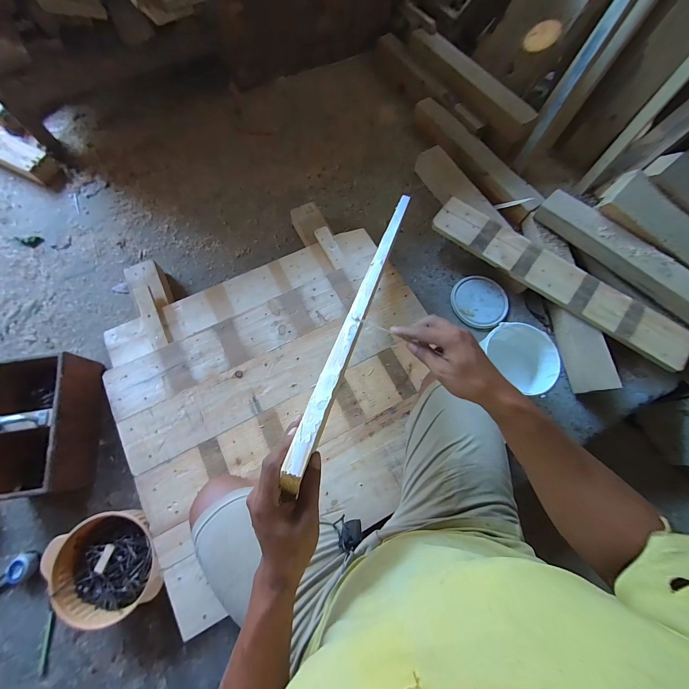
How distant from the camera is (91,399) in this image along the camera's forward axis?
830 millimetres

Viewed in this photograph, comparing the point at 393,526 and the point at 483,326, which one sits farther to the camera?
the point at 483,326

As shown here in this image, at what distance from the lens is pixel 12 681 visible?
2.223 feet

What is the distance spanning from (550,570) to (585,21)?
156.7cm

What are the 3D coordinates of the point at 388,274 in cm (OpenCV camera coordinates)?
(12.6, -20.0, 86.6)

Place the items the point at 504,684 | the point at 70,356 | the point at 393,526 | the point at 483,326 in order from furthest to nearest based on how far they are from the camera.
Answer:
1. the point at 483,326
2. the point at 70,356
3. the point at 393,526
4. the point at 504,684

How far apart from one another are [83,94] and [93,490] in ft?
4.688

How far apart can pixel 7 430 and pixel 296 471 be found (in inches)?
34.28

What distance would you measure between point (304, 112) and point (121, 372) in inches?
46.37

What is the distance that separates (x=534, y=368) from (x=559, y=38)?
1163 mm

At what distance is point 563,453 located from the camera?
324 millimetres

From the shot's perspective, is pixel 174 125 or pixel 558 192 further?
pixel 174 125

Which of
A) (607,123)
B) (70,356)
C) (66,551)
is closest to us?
(66,551)

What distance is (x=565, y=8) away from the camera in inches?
39.56

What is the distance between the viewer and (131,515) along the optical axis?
2.281 ft

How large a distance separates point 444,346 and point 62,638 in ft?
3.604

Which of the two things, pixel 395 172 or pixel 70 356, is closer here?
pixel 70 356

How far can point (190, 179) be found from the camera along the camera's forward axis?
1.125 meters

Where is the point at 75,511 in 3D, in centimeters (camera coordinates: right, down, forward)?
(-67.6, 41.9, 76.1)

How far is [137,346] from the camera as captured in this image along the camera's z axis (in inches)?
31.76

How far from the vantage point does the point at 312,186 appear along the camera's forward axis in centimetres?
113.3

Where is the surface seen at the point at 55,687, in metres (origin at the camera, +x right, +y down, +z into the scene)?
(-0.657, 0.780, 0.689)

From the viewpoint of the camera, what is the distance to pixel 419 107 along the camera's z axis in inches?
46.88
